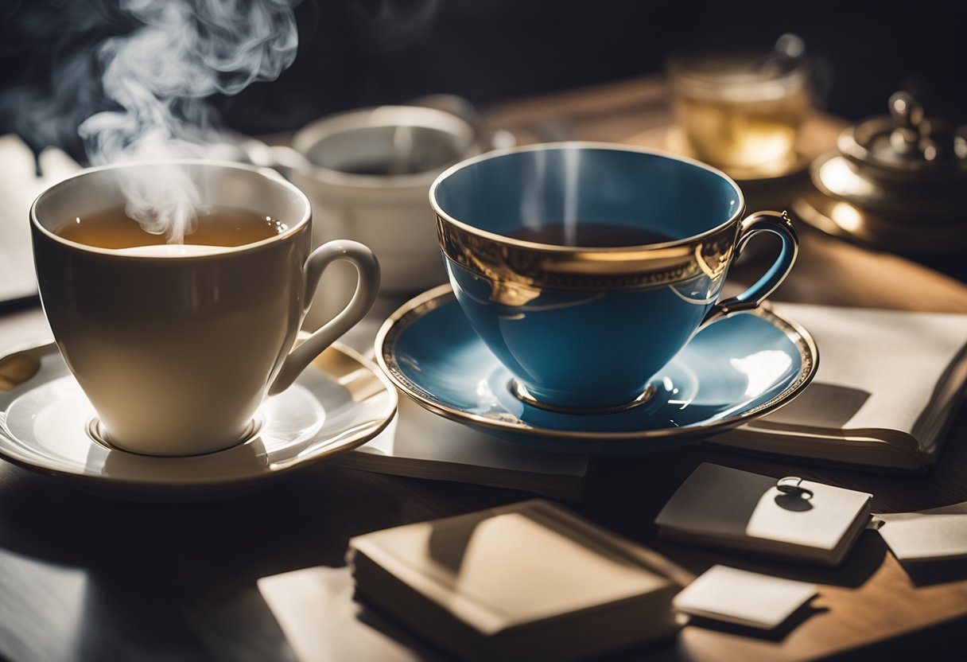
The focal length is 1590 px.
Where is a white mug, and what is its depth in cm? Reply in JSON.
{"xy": [187, 312], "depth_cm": 52.2}
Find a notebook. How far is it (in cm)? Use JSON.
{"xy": [765, 515], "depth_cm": 52.7}
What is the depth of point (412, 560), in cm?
48.5
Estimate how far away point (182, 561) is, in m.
0.516
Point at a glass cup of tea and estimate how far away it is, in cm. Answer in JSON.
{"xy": [741, 107], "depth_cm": 79.4}
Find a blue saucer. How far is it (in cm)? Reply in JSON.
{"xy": [670, 417], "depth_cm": 56.7}
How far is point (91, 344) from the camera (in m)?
0.530
